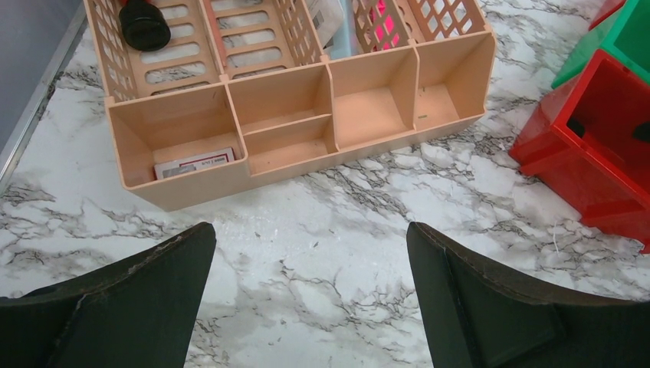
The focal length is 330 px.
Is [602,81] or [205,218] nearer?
[205,218]

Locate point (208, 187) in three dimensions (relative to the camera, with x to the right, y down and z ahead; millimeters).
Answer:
(-97, 0, 268)

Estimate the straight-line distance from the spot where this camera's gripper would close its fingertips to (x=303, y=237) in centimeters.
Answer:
16.9

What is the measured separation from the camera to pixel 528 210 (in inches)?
14.29

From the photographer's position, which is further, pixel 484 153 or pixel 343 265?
pixel 484 153

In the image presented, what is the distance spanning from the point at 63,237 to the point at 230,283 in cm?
14.7

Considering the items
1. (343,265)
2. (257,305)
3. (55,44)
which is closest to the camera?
(257,305)

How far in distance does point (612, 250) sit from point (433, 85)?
27.3cm

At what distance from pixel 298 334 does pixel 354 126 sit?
19.9cm

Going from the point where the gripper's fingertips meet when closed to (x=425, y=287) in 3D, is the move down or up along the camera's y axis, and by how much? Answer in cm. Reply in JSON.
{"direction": "down", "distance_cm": 1.8}

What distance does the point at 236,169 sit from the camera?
9.77 inches

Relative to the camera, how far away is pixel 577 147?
298mm

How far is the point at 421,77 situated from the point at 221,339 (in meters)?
0.317

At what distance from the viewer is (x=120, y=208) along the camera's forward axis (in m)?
0.294

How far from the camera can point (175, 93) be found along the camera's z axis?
238mm

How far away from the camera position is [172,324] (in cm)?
10.6

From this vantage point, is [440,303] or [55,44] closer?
[440,303]

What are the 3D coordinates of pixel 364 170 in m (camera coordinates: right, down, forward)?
(0.037, -0.018, 0.342)

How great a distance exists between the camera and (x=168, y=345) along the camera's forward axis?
4.06 inches

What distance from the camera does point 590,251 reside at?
1.194 feet

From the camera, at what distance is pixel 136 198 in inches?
11.76

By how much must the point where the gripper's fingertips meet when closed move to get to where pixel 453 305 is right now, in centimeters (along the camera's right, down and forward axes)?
(4.5, 1.6, -5.0)

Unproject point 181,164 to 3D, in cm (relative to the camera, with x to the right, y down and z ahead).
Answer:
(-13.2, -2.1, 29.7)

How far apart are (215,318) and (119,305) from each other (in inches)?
9.02

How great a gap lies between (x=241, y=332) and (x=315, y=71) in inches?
9.02

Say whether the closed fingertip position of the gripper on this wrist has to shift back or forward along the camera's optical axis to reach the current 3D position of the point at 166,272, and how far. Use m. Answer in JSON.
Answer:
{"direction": "back", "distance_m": 0.047}

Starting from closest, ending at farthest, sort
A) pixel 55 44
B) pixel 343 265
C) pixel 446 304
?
pixel 446 304 < pixel 343 265 < pixel 55 44
